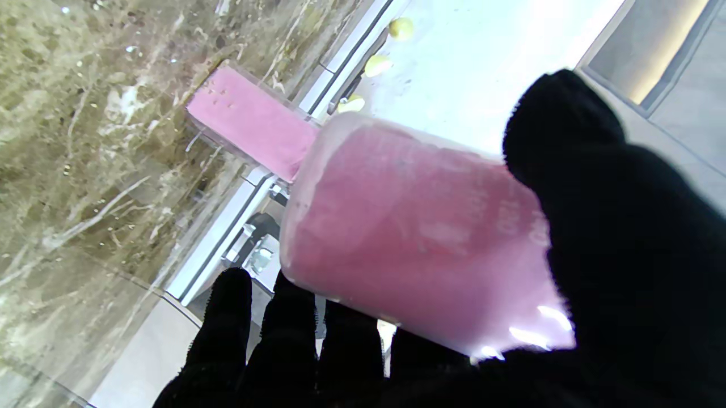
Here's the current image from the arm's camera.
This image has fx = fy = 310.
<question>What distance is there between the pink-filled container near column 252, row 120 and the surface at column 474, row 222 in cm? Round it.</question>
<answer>21 centimeters</answer>
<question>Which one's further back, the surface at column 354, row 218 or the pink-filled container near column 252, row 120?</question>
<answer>the pink-filled container near column 252, row 120</answer>
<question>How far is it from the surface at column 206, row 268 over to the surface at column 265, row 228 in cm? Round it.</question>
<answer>12 centimeters</answer>
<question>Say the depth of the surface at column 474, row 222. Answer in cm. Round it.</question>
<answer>8 centimeters</answer>
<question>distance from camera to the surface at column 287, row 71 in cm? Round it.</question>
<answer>39 centimeters</answer>
